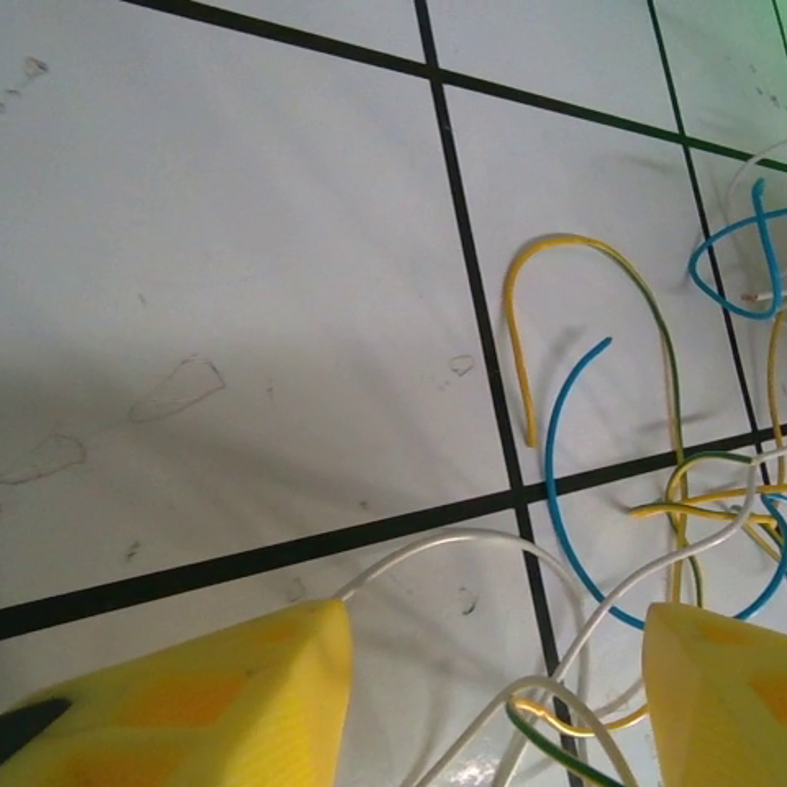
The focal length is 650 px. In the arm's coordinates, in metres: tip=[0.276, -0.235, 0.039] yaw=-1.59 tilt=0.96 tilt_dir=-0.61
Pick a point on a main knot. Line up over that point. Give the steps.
Main knot: pixel (766, 489)
Spot straight below the gripper: (387, 624)
Offset right in the image ≈ 0.121 m
Offset up in the image ≈ 0.034 m
Image right, in the arm's axes = (cos(yaw), sin(yaw)) = (cos(-1.59), sin(-1.59)) = (-0.019, -1.000)
Image up, in the arm's axes = (-sin(yaw), cos(yaw)) = (1.000, -0.019)
Move = offset right × image right + offset up × image up = 0.121 × (-0.019, -1.000) + 0.034 × (1.000, -0.019) = (0.032, -0.122) m
Goal = tip + move = (0.276, -0.235) + (0.032, -0.122) = (0.308, -0.357) m
Distance to move = √(0.032² + (-0.122)²) = 0.126 m
Lined up before moving (within 0.02 m)? 0.126 ≥ 0.02, so no
